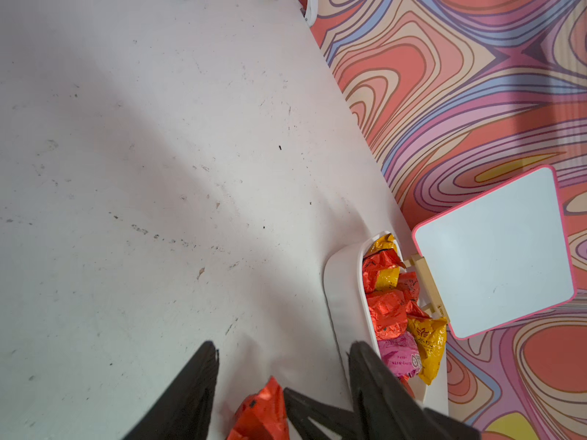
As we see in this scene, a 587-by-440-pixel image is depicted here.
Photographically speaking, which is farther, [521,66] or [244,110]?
[521,66]

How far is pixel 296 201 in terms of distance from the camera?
1.108ft

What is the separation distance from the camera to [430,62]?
48.6 cm

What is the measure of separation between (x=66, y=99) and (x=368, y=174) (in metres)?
0.52

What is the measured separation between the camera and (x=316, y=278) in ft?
1.12

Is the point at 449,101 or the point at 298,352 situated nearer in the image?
the point at 298,352

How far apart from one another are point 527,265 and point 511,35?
0.44m

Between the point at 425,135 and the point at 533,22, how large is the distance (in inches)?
8.74

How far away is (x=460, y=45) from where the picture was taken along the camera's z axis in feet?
1.50

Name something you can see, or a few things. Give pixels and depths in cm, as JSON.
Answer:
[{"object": "white storage box", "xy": [344, 297], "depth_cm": 32.0}]

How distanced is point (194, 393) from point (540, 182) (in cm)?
67.2

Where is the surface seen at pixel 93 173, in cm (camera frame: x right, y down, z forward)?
(-14.2, -3.1, 16.8)

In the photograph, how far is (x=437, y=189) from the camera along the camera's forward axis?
25.88 inches

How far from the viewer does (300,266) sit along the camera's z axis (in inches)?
12.57

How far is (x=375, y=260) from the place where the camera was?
35.6 cm

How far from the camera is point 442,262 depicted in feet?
1.86

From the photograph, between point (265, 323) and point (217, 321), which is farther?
point (265, 323)

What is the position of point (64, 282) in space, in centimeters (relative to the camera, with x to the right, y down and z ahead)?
(-14.2, 3.6, 14.6)
